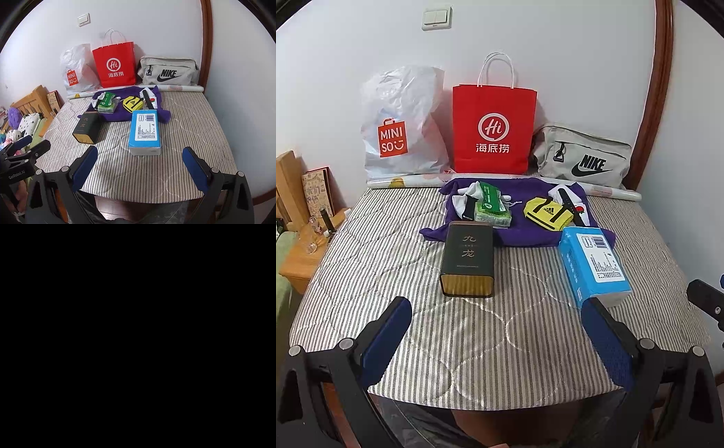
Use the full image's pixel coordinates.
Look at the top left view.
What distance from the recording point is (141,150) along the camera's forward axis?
0.292 meters

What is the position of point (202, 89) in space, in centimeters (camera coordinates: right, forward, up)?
(37.3, 54.1, 16.8)

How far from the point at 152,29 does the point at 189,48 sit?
10.76 inches

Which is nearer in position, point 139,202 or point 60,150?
point 139,202

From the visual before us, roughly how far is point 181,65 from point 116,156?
1.862ft

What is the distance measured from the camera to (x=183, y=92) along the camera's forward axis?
1.875 feet

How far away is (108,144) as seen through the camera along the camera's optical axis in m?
0.361

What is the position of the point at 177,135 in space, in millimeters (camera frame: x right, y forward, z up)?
(135, 367, -68)

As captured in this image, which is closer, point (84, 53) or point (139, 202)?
point (139, 202)

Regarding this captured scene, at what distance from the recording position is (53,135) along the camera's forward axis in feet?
1.319

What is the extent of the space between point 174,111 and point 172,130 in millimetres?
114

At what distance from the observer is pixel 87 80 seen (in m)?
0.568

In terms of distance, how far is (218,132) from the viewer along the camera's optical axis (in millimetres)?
354

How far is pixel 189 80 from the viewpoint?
55.8 cm

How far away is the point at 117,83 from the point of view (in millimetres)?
634

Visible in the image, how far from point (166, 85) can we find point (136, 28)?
1.355ft

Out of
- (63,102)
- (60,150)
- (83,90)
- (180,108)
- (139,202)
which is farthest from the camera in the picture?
(63,102)

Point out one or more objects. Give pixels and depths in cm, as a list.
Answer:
- green tissue pack (107, 103): 46.5 cm
- purple cloth (120, 114): 41.7 cm
- rolled paper (181, 89): 55.3 cm
- blue box (145, 132): 31.6 cm
- striped table (190, 131): 37.7 cm
- dark tea tin (87, 127): 34.1 cm
